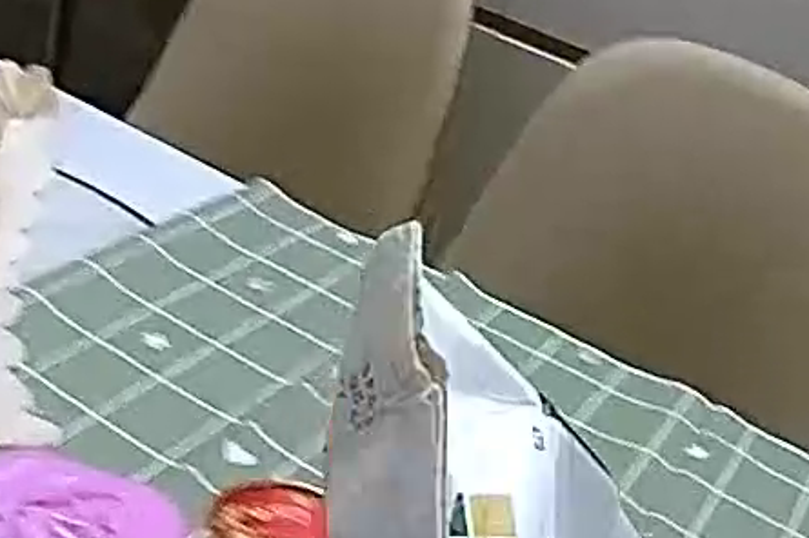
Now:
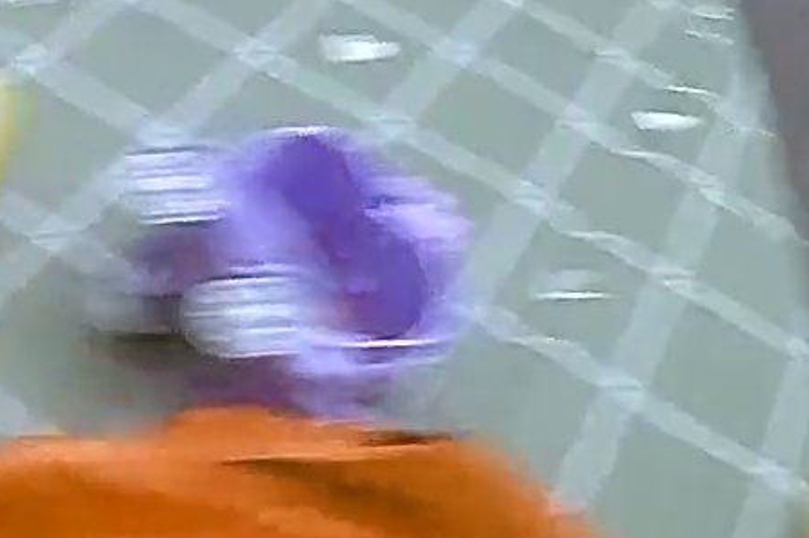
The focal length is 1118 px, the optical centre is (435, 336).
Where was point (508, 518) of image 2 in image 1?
out of view
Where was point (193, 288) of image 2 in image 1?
out of view
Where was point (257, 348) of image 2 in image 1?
out of view
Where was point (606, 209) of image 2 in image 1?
out of view
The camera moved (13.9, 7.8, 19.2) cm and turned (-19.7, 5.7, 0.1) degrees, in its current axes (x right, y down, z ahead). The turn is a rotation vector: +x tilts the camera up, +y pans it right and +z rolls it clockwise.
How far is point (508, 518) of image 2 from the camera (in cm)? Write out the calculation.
Match in image 1: out of view, so can't triangulate
Depth by eye ≈ 20.3 cm
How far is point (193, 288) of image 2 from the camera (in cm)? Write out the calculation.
Match in image 1: out of view, so can't triangulate
Depth by eye ≈ 23.0 cm
